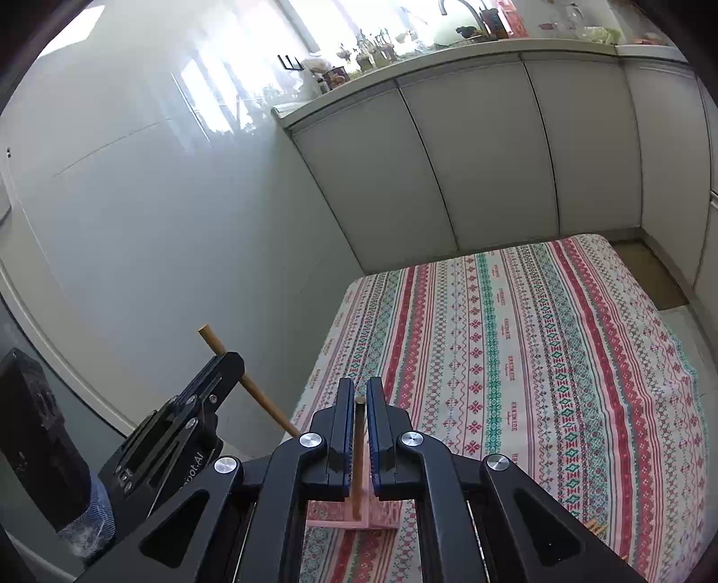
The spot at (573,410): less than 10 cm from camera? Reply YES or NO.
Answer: NO.
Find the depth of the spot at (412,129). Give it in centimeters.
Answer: Roughly 70.1 cm.
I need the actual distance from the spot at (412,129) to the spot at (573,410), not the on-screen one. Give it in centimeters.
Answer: Roughly 82.8 cm.
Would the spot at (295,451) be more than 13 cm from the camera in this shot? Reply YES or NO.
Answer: NO.
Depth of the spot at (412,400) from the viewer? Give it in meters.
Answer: Roughly 0.361 m.
